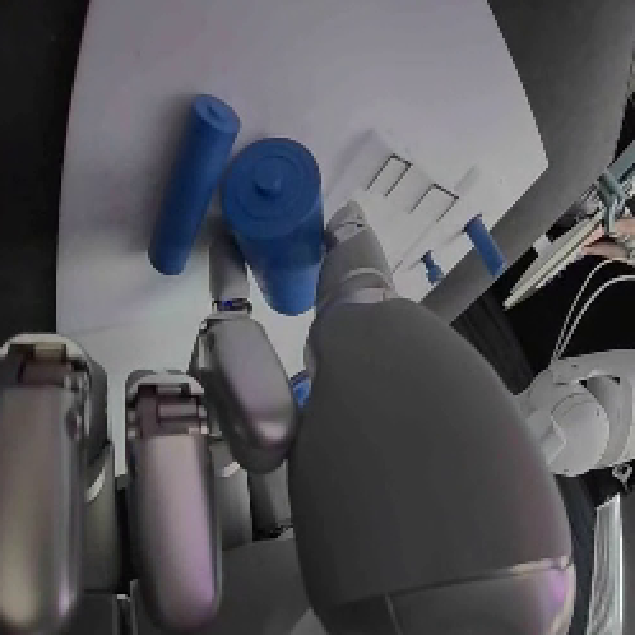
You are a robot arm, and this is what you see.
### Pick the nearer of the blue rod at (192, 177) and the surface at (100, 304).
It looks like the blue rod at (192, 177) is nearer.

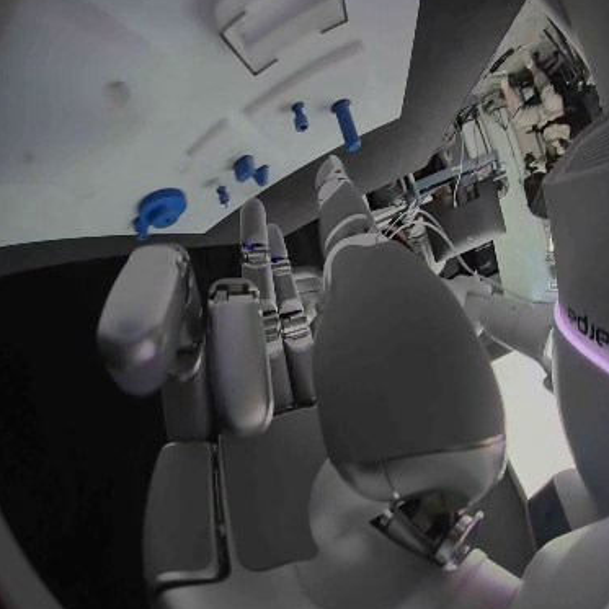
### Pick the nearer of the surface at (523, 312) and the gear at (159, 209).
It looks like the gear at (159, 209) is nearer.

